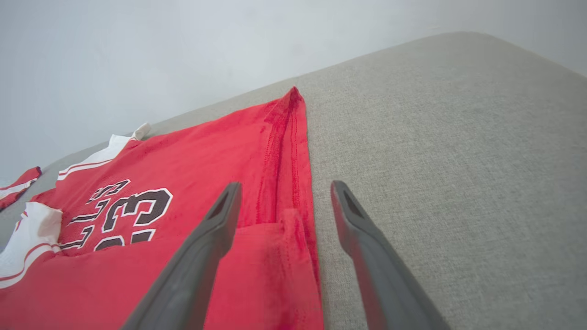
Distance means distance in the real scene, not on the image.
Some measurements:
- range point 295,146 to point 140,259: 17.2 cm
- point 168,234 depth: 20.1 cm
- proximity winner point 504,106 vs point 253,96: Point 504,106
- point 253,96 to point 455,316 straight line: 36.4 cm
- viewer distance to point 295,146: 23.0 cm
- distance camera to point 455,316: 11.1 cm
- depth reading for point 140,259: 18.4 cm
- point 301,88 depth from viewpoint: 32.7 cm
